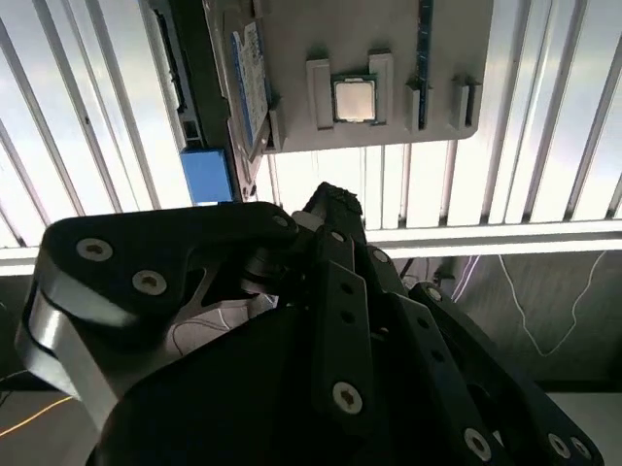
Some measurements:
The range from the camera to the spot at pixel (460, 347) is 11 cm.
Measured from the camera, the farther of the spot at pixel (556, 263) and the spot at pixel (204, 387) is the spot at pixel (556, 263).
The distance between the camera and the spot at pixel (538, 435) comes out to 8 cm.
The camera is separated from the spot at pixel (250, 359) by 7 cm.
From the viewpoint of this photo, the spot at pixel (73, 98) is 32 cm away.
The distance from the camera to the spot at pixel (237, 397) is 6 cm.
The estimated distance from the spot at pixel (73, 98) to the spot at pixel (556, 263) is 159 cm.
